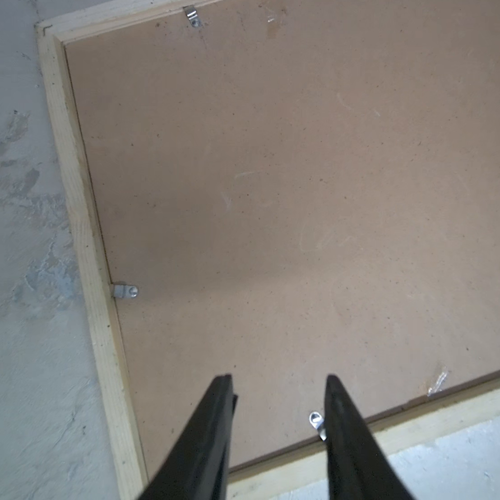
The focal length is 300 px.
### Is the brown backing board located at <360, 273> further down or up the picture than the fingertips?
up

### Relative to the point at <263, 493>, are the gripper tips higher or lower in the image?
higher

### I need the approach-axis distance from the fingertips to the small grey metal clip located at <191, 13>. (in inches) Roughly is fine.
about 9 in

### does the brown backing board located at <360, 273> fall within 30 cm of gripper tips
yep

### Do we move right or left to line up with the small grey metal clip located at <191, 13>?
left

